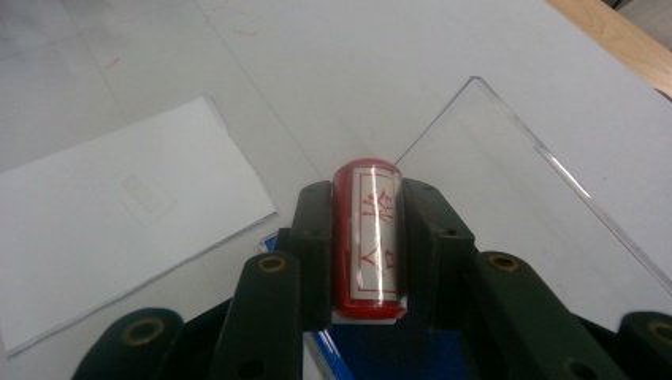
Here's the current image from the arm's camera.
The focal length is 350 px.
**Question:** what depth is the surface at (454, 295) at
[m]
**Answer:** 0.075 meters

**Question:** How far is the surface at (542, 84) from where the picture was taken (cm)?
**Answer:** 29.1 centimeters

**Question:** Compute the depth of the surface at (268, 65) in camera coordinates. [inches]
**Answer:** 10.6 inches

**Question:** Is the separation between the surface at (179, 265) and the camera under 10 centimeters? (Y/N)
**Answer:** N

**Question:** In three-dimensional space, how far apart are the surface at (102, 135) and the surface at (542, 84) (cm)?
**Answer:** 34.3 centimeters

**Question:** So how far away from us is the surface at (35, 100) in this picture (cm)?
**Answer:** 23.6 centimeters

